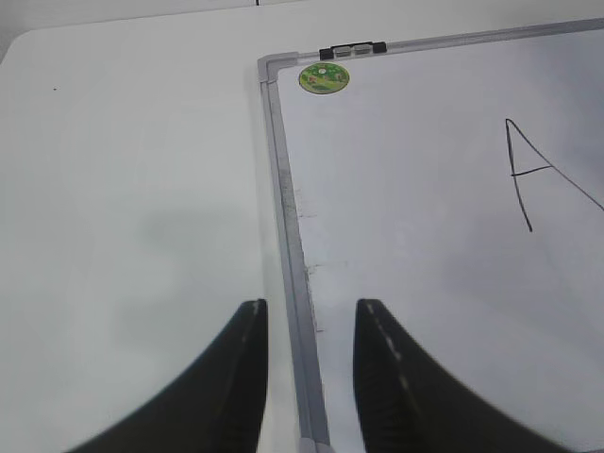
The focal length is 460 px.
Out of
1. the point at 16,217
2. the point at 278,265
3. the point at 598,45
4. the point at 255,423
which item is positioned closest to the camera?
the point at 255,423

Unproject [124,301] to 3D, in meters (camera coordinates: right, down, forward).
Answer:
(-0.137, 0.069, 0.359)

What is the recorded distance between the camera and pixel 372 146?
0.44 metres

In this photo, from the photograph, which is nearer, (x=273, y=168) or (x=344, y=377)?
(x=344, y=377)

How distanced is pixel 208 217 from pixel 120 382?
0.15 m

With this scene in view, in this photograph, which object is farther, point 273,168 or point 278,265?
point 273,168

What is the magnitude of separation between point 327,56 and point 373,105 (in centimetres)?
9.9

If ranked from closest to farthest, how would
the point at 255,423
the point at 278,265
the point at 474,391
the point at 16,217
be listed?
1. the point at 255,423
2. the point at 474,391
3. the point at 278,265
4. the point at 16,217

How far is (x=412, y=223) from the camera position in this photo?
15.06 inches

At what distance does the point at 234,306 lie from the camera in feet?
1.16

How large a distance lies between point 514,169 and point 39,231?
420 millimetres

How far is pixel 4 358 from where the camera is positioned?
1.097 ft

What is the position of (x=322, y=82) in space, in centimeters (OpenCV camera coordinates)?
(2.2, -14.1, 51.1)

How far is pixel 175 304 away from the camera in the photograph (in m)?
0.35

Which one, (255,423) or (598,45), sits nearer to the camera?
(255,423)

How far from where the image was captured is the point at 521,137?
1.442 ft

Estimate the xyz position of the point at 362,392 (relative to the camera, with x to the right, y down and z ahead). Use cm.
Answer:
(1.4, 4.2, 10.7)

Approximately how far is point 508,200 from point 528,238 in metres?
0.04

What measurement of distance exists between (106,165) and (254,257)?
0.614 feet

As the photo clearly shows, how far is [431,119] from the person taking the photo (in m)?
0.46

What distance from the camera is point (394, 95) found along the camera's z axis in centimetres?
48.8

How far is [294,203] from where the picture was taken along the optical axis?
0.41 m

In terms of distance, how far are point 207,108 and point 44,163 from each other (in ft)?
0.55
